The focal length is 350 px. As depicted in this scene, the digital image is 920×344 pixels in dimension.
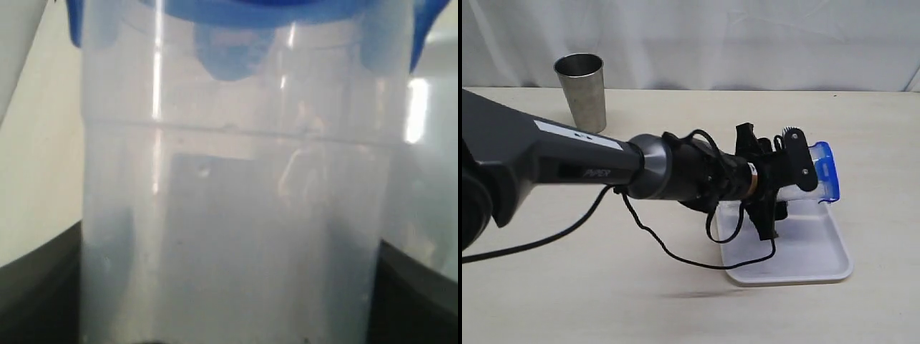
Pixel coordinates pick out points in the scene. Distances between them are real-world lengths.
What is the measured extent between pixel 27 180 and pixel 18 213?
1.20 inches

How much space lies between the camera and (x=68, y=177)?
29.5 centimetres

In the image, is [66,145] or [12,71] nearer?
[66,145]

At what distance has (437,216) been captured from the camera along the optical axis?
143 millimetres

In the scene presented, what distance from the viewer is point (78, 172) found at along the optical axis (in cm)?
28.9

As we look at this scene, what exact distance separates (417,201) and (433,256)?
2.2 cm

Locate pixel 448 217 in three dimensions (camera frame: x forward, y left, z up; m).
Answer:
(0.141, -0.087, -0.024)

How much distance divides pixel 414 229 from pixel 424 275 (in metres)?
0.075

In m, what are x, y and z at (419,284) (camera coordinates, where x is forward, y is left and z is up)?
(0.075, -0.040, -0.027)

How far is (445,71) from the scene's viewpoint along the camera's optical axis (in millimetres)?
153

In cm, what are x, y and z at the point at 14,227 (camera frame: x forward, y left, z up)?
(31.8, 19.1, -6.4)

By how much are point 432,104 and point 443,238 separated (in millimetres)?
56

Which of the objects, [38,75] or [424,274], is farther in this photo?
[38,75]

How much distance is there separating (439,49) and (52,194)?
292 millimetres

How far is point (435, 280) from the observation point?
0.076 m

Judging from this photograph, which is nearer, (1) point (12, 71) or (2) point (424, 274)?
(2) point (424, 274)

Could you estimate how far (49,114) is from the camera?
0.342 m

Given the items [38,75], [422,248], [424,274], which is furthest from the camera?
[38,75]

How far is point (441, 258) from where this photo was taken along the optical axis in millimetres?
138

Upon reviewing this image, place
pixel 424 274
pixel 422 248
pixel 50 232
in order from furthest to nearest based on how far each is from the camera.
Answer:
pixel 50 232 > pixel 422 248 > pixel 424 274

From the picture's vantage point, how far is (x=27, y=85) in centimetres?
38.5

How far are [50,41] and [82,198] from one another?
205 mm

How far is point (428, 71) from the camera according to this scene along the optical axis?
0.157 meters
